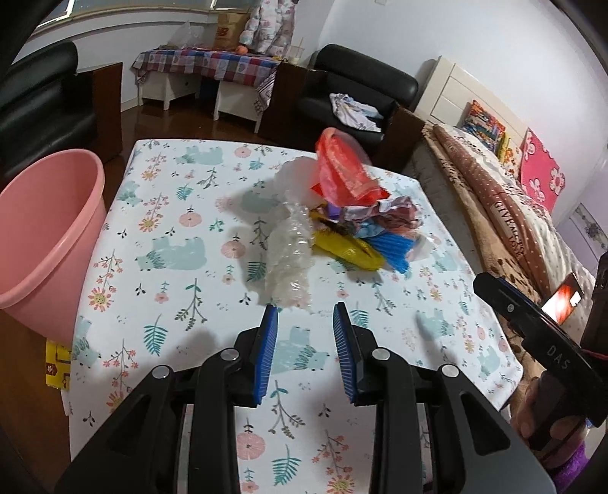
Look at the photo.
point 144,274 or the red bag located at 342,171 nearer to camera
The closer one is point 144,274.
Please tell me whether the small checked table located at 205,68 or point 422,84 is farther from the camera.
Farther: point 422,84
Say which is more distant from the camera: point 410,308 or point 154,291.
Point 410,308 is the farther one.
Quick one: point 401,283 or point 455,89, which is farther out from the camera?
Point 455,89, it's more distant.
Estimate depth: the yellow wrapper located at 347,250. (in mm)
Depth: 233 mm.
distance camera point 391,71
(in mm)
1275 mm, roughly.
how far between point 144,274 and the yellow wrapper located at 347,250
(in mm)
Close to 191 mm.
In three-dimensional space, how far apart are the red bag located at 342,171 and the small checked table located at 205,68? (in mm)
Close to 1592 mm.
